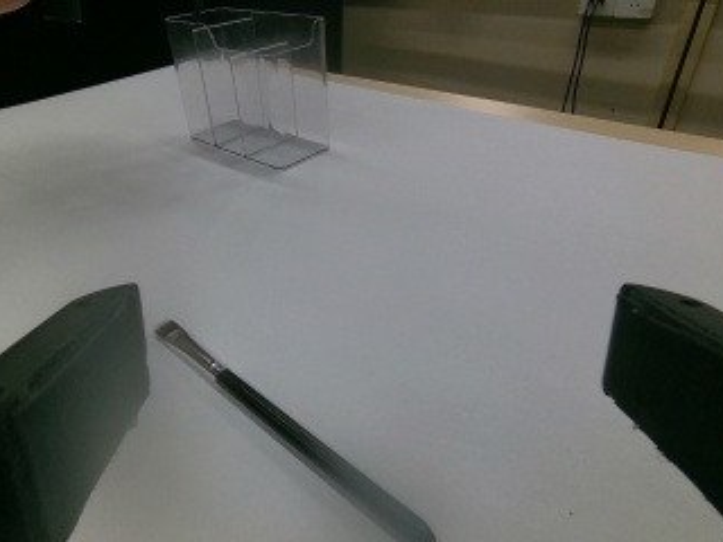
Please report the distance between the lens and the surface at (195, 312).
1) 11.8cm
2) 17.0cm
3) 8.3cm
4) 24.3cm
4
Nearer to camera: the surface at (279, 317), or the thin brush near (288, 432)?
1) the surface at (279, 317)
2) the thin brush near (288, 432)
2
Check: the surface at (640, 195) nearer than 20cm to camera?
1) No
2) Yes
1
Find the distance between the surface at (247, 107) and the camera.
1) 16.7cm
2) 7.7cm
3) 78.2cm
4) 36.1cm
4
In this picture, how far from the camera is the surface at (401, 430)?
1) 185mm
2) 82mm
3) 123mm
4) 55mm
1
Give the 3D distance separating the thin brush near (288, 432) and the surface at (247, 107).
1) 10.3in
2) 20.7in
1
